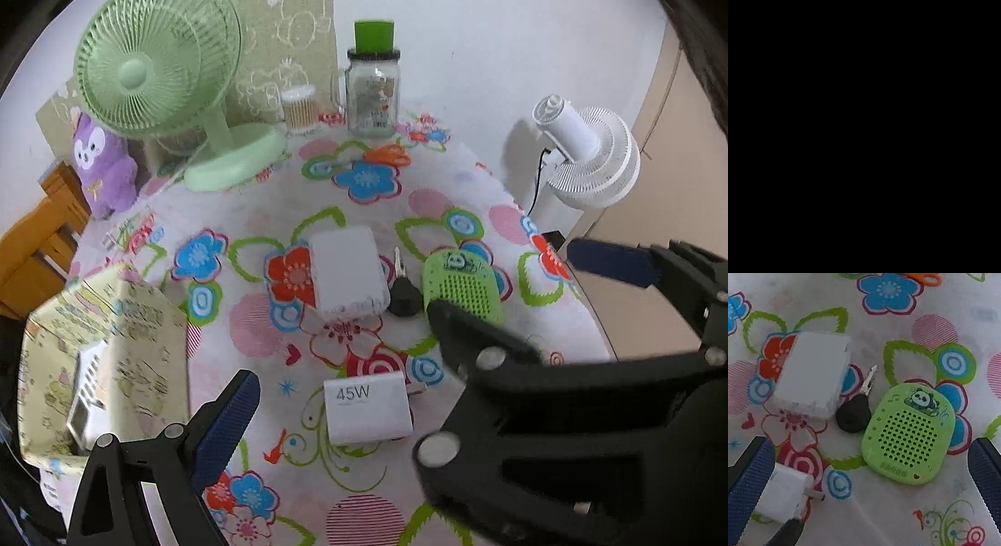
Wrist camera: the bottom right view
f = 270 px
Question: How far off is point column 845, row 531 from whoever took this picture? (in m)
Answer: 0.209 m.

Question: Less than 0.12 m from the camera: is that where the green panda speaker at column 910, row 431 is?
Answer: Nope.

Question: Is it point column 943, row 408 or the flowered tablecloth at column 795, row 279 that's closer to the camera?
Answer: Point column 943, row 408.

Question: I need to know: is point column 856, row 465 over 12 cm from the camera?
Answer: Yep.

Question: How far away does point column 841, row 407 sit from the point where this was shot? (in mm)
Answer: 248 mm.

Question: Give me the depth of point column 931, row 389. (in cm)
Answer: 24.6 cm.

